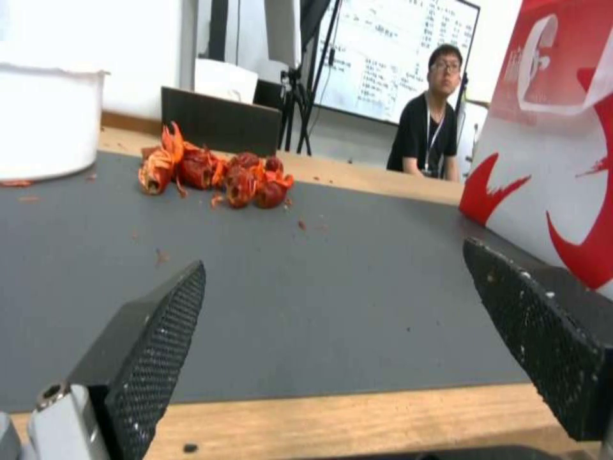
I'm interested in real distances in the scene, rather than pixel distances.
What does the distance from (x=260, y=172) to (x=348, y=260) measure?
21.4cm

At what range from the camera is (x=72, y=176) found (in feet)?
1.164

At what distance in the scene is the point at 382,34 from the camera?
100.09 inches

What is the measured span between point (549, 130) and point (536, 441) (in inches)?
15.23

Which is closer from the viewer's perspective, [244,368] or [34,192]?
[244,368]

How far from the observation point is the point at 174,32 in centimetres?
63.5

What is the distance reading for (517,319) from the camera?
9.1cm

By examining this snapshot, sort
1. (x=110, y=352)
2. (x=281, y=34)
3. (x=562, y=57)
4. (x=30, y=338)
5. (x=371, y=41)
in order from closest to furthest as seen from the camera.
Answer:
1. (x=110, y=352)
2. (x=30, y=338)
3. (x=562, y=57)
4. (x=281, y=34)
5. (x=371, y=41)

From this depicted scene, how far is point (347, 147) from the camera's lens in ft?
9.903

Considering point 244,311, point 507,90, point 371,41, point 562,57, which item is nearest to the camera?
point 244,311

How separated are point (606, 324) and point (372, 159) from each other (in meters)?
3.169

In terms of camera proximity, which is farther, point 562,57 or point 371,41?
point 371,41

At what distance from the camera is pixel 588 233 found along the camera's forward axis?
1.292 ft

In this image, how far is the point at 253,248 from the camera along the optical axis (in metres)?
0.298

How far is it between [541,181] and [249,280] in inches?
17.29

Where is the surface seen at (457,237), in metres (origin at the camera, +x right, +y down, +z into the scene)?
(0.224, 0.007, 0.457)

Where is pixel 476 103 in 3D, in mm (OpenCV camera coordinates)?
(1636, -923, 2967)

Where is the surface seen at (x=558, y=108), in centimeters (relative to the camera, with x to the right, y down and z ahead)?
(33.4, -12.2, 40.7)

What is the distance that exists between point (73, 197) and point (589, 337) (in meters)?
0.386

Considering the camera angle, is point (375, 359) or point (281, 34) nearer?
point (375, 359)

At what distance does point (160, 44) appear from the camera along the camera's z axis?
0.622 metres

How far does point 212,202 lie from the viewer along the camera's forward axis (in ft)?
1.218

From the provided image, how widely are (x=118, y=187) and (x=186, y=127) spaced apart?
26.3cm
